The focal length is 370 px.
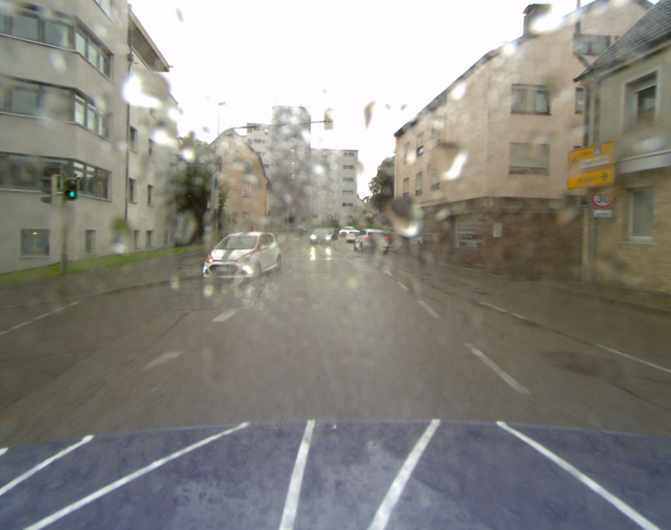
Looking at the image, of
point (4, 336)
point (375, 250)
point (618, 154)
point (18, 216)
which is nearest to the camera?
point (4, 336)

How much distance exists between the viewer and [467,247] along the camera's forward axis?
21.2m

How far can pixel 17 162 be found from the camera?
51.4 ft

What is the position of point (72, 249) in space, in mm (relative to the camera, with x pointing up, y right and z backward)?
(639, -10767, -14357)

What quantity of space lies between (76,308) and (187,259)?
812 centimetres

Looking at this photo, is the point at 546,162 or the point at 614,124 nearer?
the point at 614,124

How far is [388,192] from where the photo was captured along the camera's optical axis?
51822 millimetres

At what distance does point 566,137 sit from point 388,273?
36.3 feet

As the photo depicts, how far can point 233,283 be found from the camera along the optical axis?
1148cm

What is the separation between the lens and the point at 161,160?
24.2m

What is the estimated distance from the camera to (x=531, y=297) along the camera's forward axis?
1008 centimetres

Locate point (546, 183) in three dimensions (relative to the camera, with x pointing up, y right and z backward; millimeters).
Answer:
(3754, 9570, -17262)

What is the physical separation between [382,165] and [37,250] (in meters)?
44.2

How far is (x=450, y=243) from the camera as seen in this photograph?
22.6 meters

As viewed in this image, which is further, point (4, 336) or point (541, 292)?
point (541, 292)

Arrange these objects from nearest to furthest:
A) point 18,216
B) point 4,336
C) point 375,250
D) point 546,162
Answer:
1. point 4,336
2. point 18,216
3. point 546,162
4. point 375,250

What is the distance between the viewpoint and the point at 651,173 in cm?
957

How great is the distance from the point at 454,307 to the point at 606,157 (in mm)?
6526

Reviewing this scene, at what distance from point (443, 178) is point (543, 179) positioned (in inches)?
229

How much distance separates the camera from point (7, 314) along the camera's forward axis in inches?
323

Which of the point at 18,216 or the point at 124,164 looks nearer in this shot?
the point at 18,216

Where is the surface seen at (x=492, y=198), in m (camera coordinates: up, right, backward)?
(3.10, 7.05, -17.06)

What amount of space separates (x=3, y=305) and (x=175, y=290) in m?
4.02
